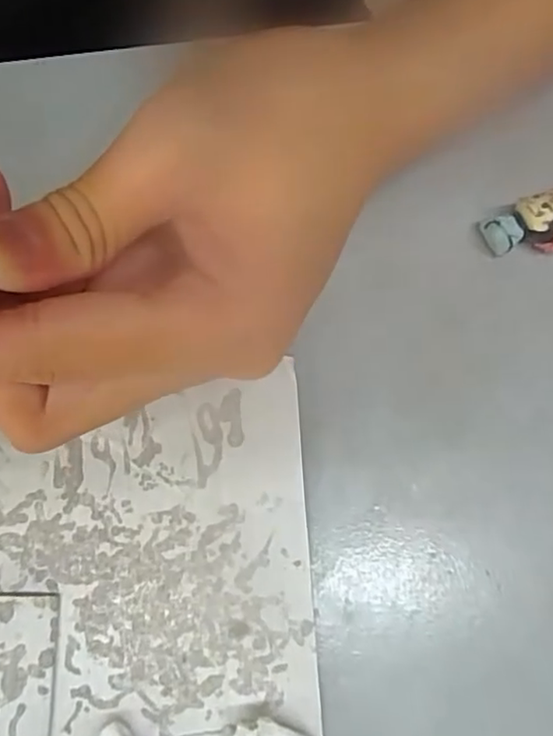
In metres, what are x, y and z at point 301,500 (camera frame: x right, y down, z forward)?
(0.006, 0.038, 0.183)

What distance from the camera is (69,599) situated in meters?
0.171

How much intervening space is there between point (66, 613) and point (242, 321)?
0.105 metres

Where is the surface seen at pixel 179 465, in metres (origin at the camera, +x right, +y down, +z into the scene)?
(-0.029, 0.028, 0.182)

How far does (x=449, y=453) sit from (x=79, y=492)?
109 millimetres

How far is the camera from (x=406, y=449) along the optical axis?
0.191 m

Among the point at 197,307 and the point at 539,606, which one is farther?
the point at 539,606

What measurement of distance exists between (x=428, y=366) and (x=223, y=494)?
74 mm

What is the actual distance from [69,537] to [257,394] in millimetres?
68

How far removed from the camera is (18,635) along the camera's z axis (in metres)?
0.163

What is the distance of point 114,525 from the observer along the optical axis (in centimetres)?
17.7

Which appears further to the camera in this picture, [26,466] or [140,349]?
[26,466]

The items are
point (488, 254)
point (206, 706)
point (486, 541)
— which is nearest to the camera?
point (206, 706)

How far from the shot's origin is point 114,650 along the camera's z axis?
0.169 m

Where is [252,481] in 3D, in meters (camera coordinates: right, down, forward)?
(-0.008, 0.033, 0.183)

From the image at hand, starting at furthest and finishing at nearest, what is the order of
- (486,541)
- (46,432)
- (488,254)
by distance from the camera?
1. (488,254)
2. (486,541)
3. (46,432)

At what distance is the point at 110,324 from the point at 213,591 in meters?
0.097

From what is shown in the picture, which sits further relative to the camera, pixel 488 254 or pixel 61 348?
pixel 488 254

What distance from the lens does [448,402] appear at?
0.643ft

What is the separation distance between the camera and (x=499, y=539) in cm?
19.0

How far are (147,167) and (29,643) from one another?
12.9 centimetres

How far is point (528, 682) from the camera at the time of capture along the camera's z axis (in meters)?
0.185

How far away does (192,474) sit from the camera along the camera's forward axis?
18.2cm
